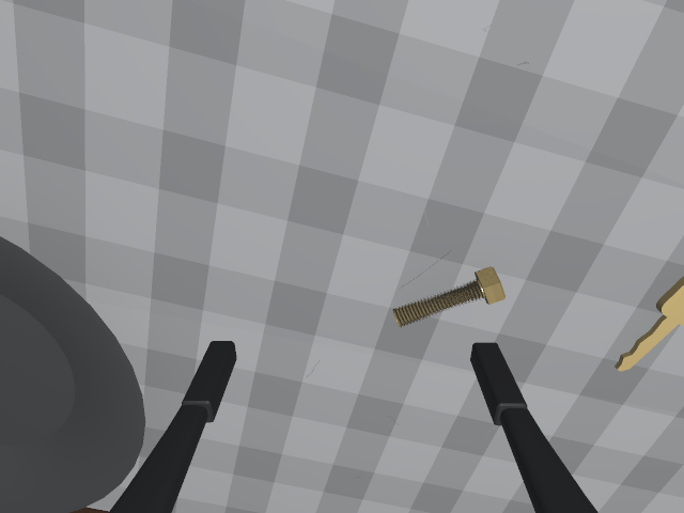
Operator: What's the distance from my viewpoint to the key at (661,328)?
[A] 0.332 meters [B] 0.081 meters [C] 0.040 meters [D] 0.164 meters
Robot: D
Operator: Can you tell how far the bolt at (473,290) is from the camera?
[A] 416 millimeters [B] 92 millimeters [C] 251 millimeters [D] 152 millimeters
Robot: D
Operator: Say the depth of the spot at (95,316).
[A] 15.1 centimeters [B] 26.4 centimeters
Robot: A
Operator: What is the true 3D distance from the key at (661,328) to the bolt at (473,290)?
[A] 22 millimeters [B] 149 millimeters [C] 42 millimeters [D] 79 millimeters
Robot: D
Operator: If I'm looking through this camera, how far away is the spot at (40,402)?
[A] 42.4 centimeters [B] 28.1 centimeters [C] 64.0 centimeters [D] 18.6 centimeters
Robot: D
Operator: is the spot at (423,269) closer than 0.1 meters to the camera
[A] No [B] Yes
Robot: A
